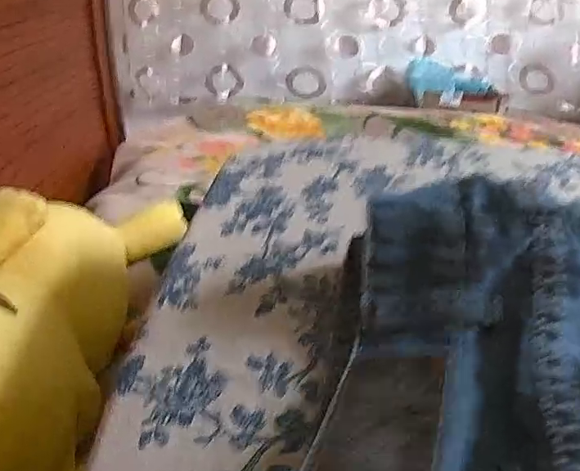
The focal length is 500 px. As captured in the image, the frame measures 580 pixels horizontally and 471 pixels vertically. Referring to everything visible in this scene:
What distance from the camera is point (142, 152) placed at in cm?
100.1

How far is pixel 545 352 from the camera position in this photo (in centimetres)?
16.1

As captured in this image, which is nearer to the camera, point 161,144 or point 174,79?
point 161,144

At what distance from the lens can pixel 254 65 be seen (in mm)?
1941

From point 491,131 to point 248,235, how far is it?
108.2 centimetres

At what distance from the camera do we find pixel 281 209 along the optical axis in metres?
0.321

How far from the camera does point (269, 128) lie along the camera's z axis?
116.8 centimetres

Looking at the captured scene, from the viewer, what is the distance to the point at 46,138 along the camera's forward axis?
0.845m

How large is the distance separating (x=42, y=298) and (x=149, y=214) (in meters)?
0.219

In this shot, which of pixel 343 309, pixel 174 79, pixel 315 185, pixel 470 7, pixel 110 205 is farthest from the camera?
pixel 174 79

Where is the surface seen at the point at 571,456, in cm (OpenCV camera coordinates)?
(8.1, 6.2, 11.9)

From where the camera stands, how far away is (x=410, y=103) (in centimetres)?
194.8

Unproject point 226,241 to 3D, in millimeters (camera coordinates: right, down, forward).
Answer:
(-37, 3, 292)

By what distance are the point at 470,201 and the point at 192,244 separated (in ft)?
0.515

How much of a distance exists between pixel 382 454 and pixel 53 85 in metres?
0.934

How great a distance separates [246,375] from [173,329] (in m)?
0.048

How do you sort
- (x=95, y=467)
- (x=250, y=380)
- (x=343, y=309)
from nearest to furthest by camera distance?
(x=95, y=467), (x=250, y=380), (x=343, y=309)

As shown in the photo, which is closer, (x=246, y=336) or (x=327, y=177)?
(x=246, y=336)

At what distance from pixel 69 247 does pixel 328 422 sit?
386mm

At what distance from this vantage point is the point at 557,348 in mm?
161

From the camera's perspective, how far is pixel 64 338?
416 mm

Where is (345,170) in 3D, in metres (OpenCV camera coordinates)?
(0.039, -0.048, 0.371)

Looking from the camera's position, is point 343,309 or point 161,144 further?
point 161,144
